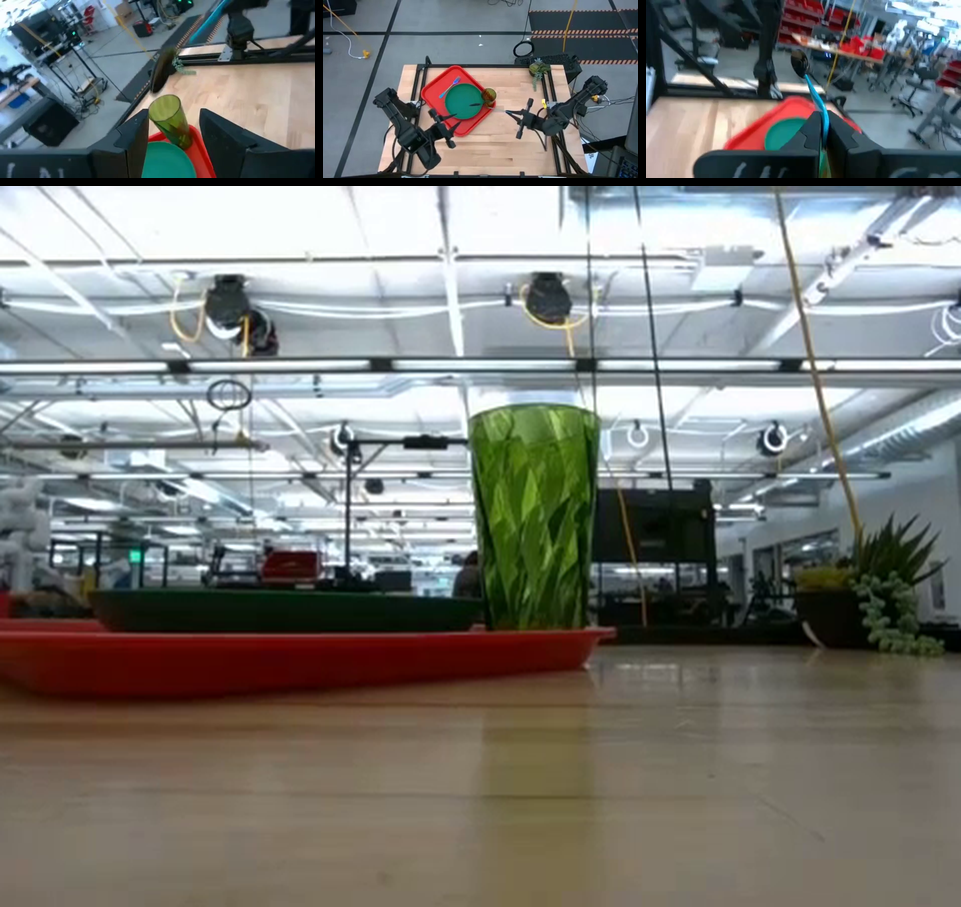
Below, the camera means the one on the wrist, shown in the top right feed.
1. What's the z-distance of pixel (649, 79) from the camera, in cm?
47.0 centimeters or so.
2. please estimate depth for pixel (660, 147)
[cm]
Its depth is about 38.7 centimeters.
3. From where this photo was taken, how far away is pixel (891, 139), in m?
Roughly 2.192 meters.
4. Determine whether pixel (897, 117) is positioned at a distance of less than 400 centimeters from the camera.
yes
